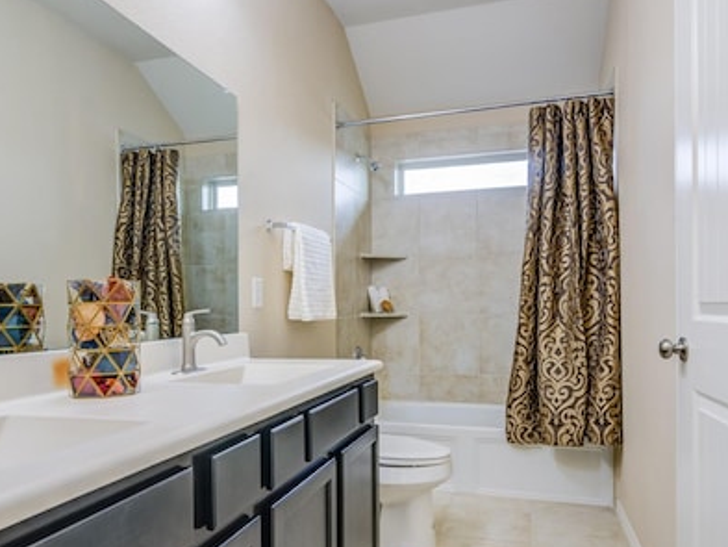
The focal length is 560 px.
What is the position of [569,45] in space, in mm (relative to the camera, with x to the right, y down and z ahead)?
(1141, -1268, 3174)

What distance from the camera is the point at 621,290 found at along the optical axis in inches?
105

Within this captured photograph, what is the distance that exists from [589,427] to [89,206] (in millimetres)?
2435

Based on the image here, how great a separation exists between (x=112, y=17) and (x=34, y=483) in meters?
1.28

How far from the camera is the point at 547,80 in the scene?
3388mm

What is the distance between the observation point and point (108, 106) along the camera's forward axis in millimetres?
1445

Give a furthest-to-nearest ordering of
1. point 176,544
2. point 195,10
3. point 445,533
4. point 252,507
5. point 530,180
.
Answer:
point 530,180
point 445,533
point 195,10
point 252,507
point 176,544

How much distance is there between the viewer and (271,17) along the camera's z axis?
92.8 inches

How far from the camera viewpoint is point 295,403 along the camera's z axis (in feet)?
4.08

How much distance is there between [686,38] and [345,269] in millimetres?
2099

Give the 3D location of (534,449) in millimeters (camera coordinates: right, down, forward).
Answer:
(885, 920, 2919)

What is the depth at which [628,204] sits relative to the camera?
7.85 ft

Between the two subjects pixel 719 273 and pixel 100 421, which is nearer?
pixel 100 421

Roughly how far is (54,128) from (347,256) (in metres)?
2.08

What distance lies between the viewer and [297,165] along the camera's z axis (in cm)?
254

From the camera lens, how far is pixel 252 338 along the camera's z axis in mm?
2100

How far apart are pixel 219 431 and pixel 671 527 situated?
1.42 meters

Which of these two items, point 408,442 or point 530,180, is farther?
point 530,180

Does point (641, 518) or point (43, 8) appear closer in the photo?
point (43, 8)

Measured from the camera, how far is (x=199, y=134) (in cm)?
181

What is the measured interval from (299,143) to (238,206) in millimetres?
690

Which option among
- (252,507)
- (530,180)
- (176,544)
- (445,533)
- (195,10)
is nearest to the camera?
(176,544)

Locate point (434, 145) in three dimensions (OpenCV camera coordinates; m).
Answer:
(0.45, -0.83, 3.68)
